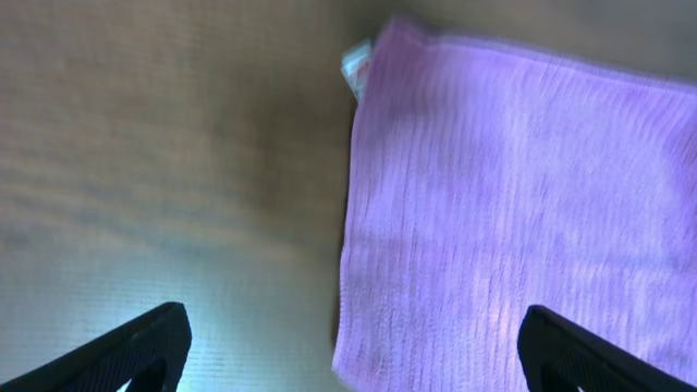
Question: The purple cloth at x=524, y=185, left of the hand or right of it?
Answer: right

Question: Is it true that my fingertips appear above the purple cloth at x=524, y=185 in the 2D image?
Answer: no

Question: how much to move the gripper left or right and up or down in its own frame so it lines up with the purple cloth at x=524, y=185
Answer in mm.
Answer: 125 mm to the right / 32 mm down

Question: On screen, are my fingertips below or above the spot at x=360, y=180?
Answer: below

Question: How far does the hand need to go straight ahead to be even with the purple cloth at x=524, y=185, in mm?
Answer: roughly 161 mm

